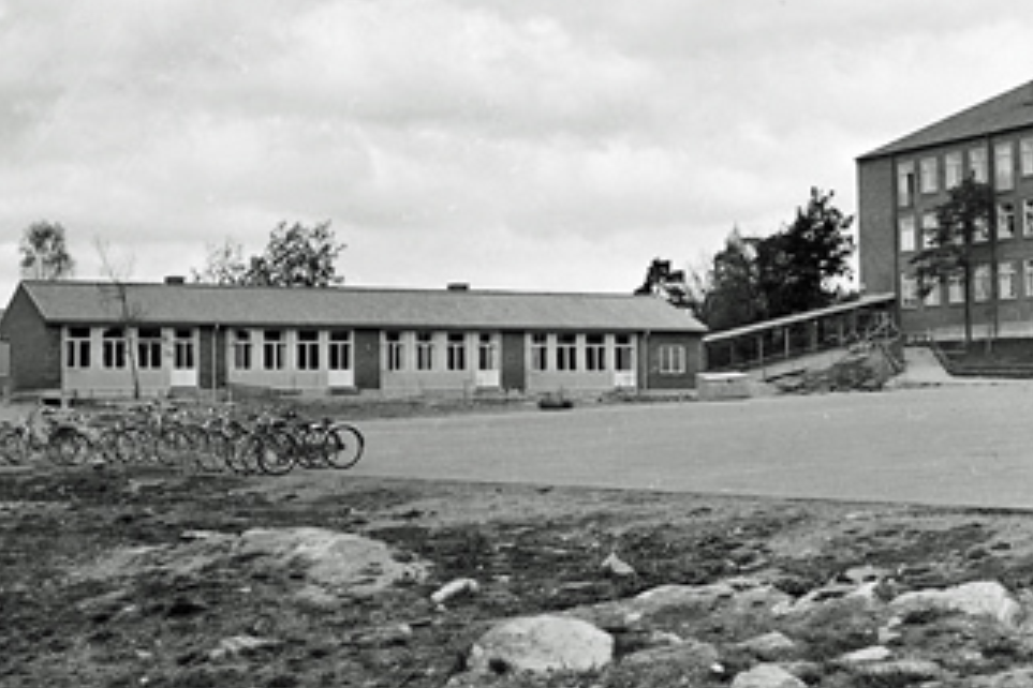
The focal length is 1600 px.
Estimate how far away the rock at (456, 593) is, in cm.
1175.8
